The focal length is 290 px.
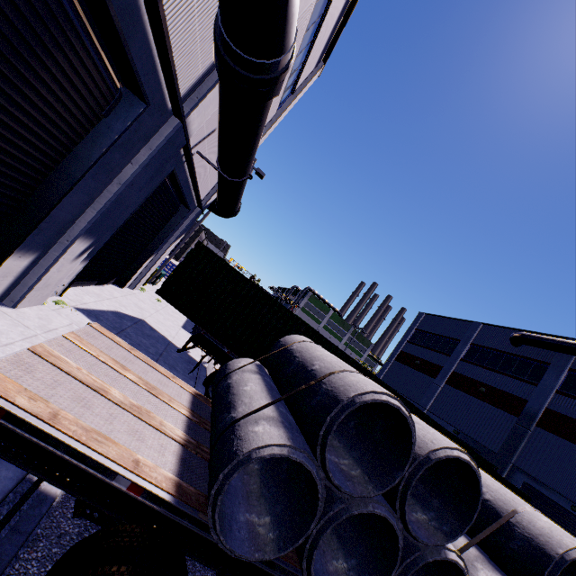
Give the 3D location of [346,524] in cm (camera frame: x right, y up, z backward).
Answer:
(60, -239, -291)

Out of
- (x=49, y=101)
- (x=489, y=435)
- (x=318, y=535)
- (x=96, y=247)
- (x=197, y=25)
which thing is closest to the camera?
(x=318, y=535)

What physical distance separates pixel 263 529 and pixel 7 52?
202 inches

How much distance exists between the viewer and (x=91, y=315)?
24.9ft

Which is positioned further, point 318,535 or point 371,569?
point 371,569

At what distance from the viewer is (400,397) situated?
903 cm

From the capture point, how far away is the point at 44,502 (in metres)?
3.05

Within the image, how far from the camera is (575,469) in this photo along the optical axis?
1666 centimetres

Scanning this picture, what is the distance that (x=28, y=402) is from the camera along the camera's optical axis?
1.91 metres

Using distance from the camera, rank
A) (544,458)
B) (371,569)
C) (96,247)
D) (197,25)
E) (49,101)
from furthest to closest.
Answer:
(544,458), (96,247), (197,25), (49,101), (371,569)

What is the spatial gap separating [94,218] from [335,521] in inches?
249

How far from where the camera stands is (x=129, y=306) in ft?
34.7

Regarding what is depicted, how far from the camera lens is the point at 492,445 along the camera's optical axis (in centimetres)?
2081

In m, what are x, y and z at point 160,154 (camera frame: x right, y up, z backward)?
(-2.73, 2.87, -6.18)

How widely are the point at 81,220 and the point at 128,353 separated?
356cm

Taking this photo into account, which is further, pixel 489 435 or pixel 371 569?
pixel 489 435

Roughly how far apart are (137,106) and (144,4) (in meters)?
1.59

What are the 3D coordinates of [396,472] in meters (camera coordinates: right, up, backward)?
(0.88, -1.51, -2.35)

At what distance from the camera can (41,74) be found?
339 centimetres

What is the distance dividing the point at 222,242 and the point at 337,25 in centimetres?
6170

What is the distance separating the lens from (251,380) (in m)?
3.38

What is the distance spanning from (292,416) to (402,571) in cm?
149

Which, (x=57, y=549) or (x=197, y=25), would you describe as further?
(x=197, y=25)
